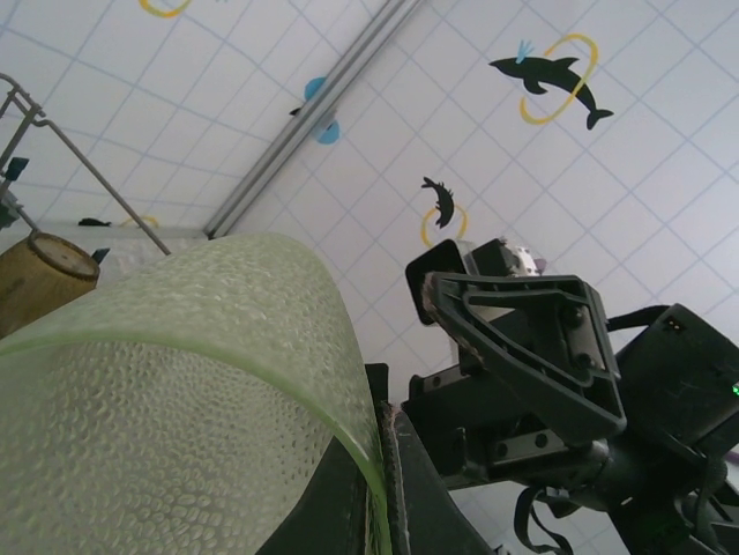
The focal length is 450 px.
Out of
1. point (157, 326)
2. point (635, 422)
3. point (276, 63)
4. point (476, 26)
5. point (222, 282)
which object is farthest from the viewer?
point (476, 26)

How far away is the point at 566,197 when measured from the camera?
0.667 meters

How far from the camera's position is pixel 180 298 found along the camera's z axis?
0.278 feet

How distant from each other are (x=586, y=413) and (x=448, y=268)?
12.2cm

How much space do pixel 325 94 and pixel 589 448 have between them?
689mm

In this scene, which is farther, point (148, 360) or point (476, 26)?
point (476, 26)

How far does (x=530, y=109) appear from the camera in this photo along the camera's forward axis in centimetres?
67.1

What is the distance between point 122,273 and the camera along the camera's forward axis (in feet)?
1.820

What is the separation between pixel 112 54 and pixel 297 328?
0.488 m

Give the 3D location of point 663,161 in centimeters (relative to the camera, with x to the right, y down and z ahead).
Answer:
(41.2, -16.5, 62.4)

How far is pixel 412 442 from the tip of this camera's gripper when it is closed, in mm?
20

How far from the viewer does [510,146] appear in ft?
2.247

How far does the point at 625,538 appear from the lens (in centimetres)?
24.7

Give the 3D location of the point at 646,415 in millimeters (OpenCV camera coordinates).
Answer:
(139, 68, 224)

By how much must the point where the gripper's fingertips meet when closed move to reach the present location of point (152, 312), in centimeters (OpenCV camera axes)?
(-3.9, -2.7, -1.7)

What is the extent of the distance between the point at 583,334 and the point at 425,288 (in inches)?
2.76

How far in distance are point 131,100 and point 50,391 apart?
493 mm

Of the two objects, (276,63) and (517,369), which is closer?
(517,369)

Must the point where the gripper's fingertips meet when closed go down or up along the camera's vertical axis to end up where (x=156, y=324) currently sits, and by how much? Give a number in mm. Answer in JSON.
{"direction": "up", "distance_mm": 26}

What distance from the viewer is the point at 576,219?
0.665 meters

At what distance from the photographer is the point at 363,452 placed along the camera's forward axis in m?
0.076

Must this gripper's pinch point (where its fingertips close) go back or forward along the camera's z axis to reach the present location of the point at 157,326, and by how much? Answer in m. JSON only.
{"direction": "back", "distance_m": 0.022}

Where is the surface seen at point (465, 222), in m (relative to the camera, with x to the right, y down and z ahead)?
(0.154, -0.090, 0.715)

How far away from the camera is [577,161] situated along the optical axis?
0.658m

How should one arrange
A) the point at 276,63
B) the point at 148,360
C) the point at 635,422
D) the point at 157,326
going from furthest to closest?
the point at 276,63 → the point at 635,422 → the point at 148,360 → the point at 157,326

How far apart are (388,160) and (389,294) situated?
0.221m

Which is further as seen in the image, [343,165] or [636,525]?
[343,165]
